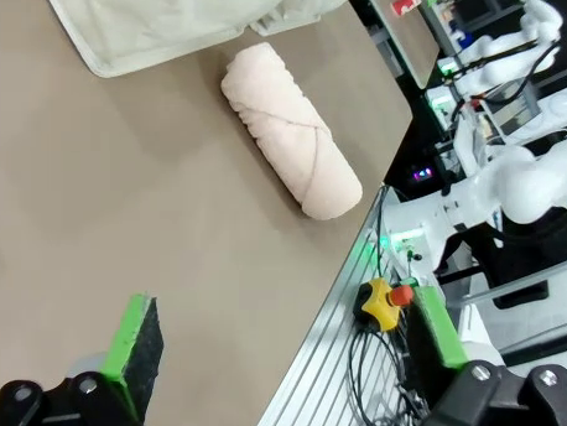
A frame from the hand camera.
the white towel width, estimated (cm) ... 8
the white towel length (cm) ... 21
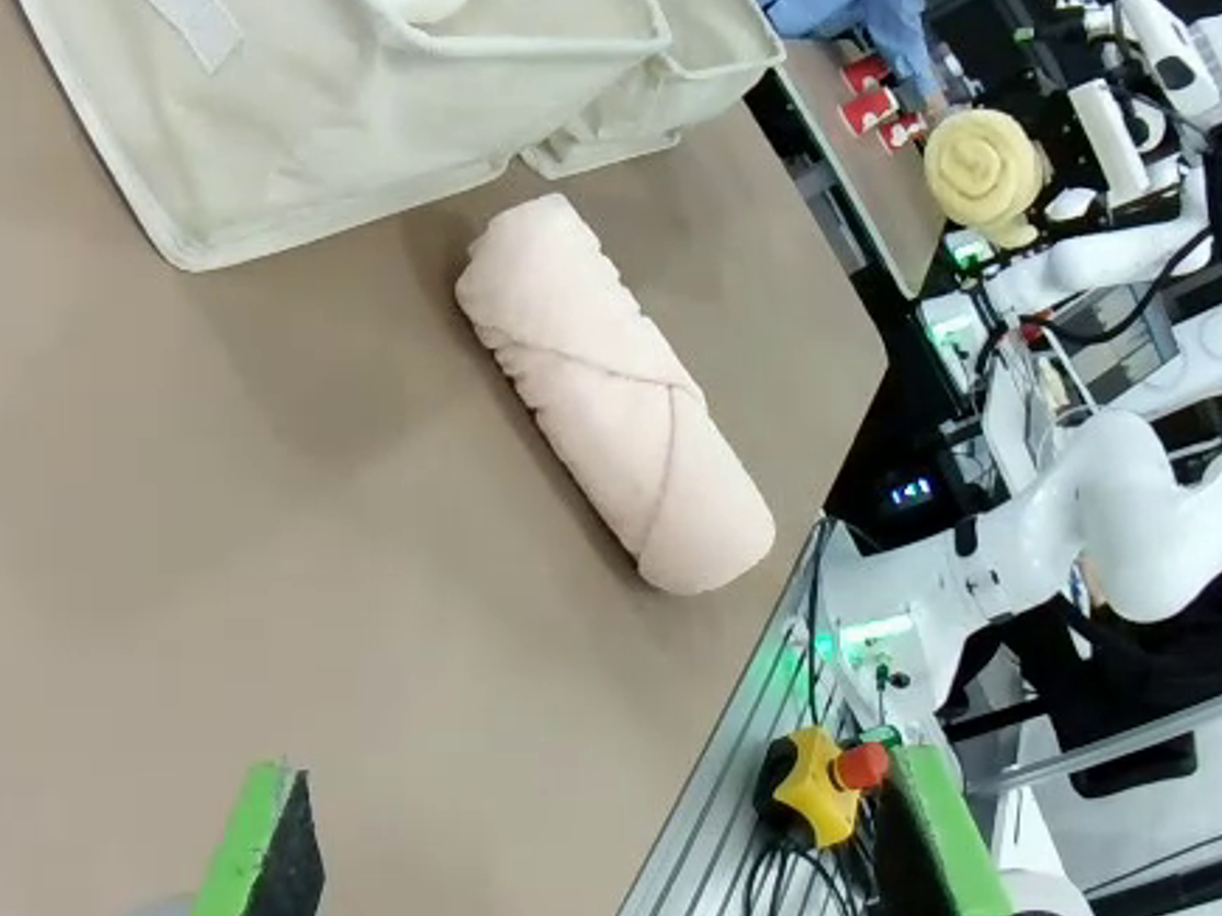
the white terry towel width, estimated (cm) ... 8
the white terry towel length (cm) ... 21
